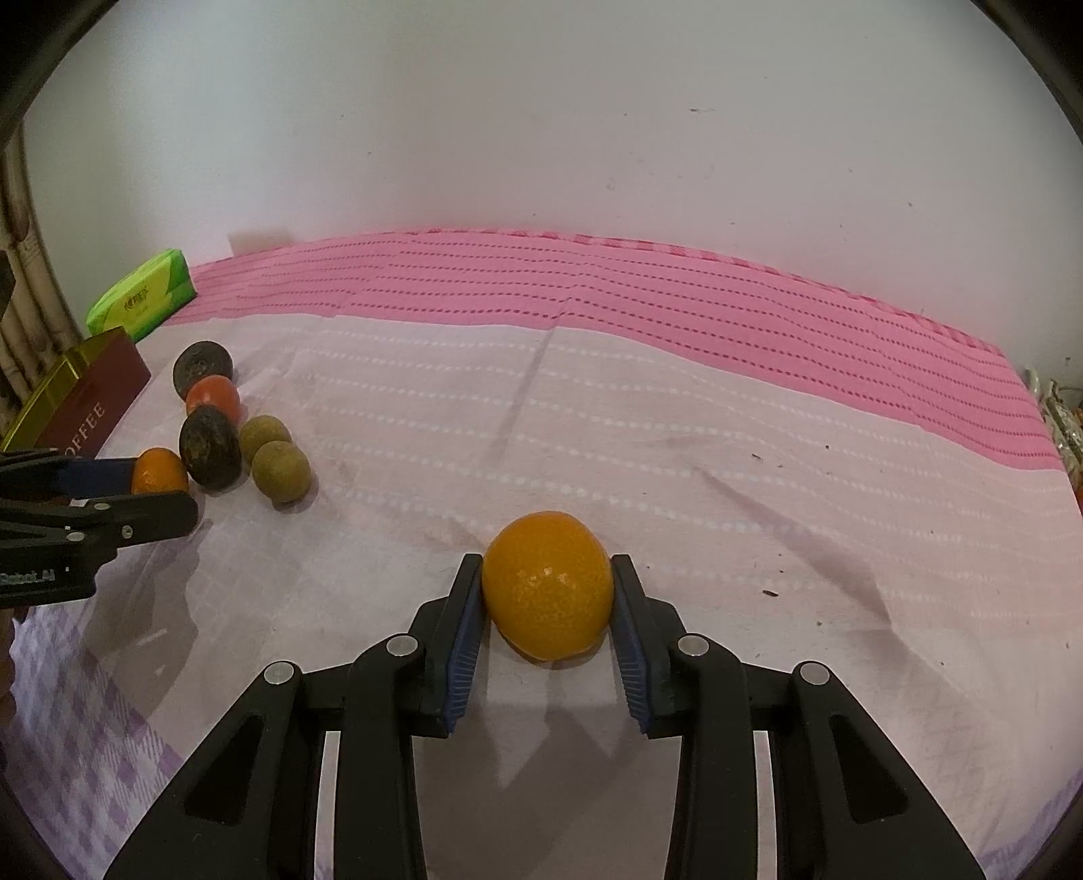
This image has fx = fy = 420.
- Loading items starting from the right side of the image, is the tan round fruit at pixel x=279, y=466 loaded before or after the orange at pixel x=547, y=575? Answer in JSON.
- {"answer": "after"}
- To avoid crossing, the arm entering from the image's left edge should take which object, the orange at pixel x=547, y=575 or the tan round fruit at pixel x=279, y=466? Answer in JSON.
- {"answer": "the tan round fruit"}
